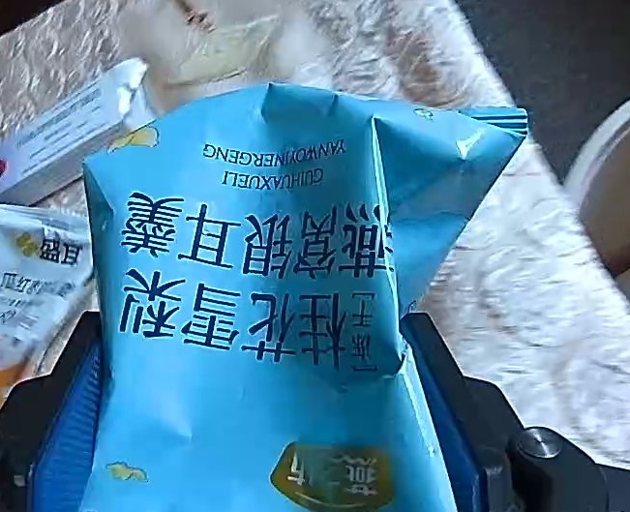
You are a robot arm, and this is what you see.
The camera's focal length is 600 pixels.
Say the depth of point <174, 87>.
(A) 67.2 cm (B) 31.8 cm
(B)
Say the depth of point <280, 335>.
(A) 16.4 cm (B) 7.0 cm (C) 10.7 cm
(C)
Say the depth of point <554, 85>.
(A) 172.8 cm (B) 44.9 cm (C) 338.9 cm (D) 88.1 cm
(D)
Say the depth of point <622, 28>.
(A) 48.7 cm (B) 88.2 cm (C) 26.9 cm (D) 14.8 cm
(B)
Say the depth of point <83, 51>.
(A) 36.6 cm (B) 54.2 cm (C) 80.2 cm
(A)
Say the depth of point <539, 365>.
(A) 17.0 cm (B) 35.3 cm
(A)
